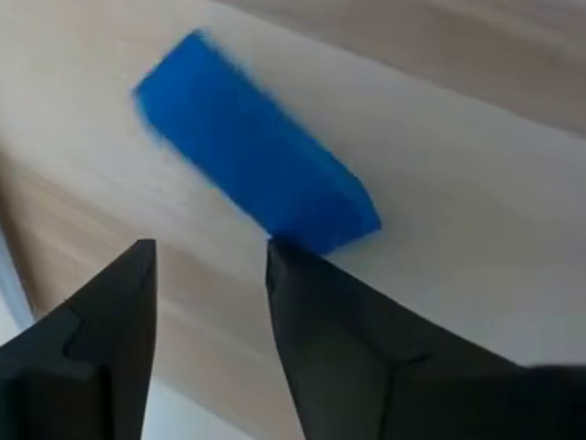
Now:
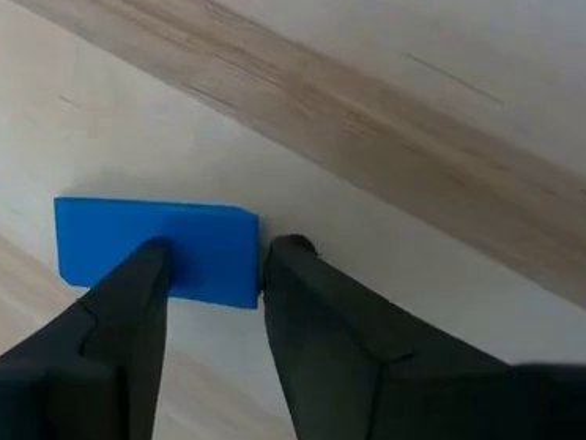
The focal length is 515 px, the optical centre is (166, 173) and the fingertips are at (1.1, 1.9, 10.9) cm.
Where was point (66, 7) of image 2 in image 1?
out of view
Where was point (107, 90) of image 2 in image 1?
[163, 21]
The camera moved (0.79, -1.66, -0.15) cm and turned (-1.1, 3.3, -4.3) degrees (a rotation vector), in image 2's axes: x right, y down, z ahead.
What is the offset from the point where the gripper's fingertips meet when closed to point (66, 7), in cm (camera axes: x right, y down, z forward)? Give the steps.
Match in image 1: out of view, so can't triangulate
Depth ≈ 10.7 cm
Right of the camera = (x − centre x) × depth ÷ focal length = (66 − 166) × 10.7 ÷ 515 = -2.1 cm
Down from the camera = (y − centre y) × depth ÷ focal length = (7 − 173) × 10.7 ÷ 515 = -3.4 cm
Offset = (right, down, depth) − fingertips = (-2.1, -3.4, 10.7) − (1.1, 1.9, 10.9) = (-3.2, -5.3, -0.2) cm
Is that point where the fingertips would close? no
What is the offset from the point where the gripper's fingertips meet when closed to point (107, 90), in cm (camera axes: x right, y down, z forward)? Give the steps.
Match in image 1: (163, 21)
Lens distortion: small
Without the rotation = (163, 21) rotated by (1.1, -3.3, 4.3) degrees = (145, 9)
Disparity in y = 9 − 90 = -81 px
Pixels from centre = 9 − 173 = -164 px
Depth = (focal length × move down − pixels from centre × move ahead) ÷ disparity = (515 × (-1.66) − (-164) × (-0.15)) ÷ (-81) = (-854.9 − 24.6) ÷ (-81) = -879.5 ÷ (-81) = 10.9 cm
Right of the camera = (x − centre x) × depth ÷ focal length = (107 − 166) × 10.9 ÷ 515 = -1.2 cm
Down from the camera = (y − centre y) × depth ÷ focal length = (90 − 173) × 10.9 ÷ 515 = -1.8 cm
Offset = (right, down, depth) − fingertips = (-1.2, -1.8, 10.9) − (1.1, 1.9, 10.9) = (-2.3, -3.7, 0.0) cm
Is that point where the fingertips would close? no
